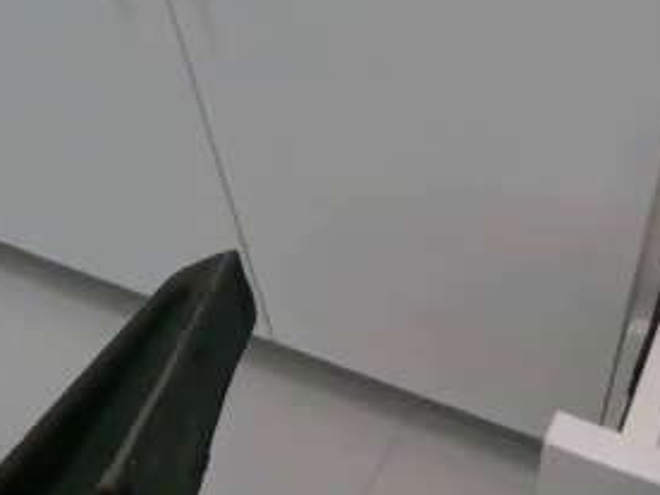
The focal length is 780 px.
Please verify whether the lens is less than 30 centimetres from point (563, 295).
no
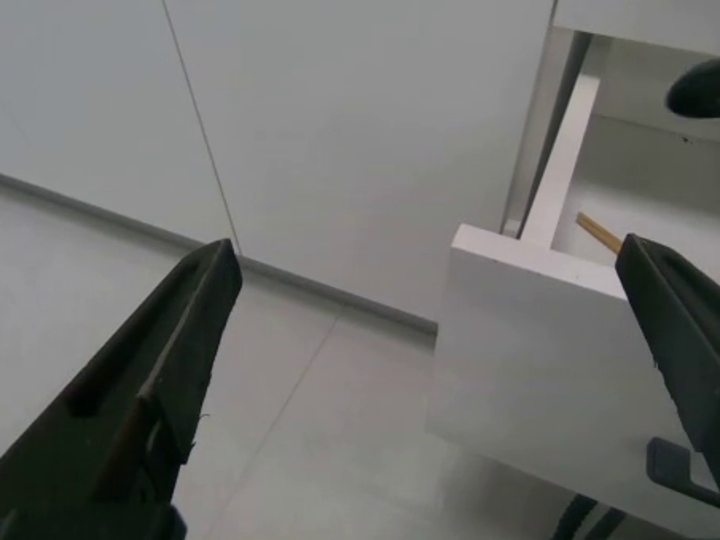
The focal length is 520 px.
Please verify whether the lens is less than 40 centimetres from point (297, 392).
no
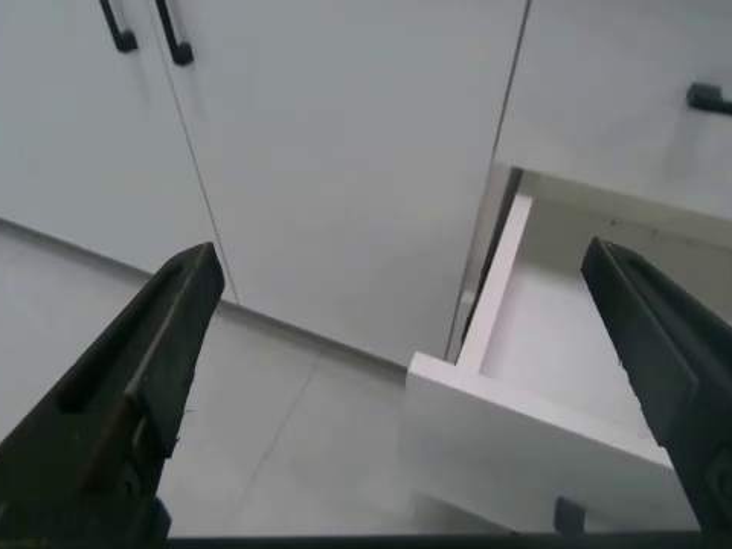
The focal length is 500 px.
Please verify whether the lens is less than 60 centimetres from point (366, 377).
no
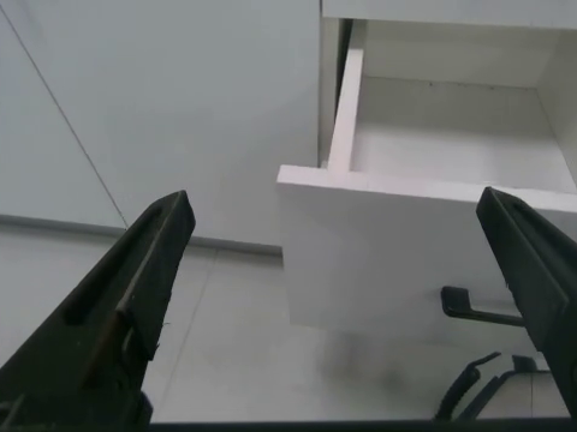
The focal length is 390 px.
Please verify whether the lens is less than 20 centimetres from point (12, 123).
no
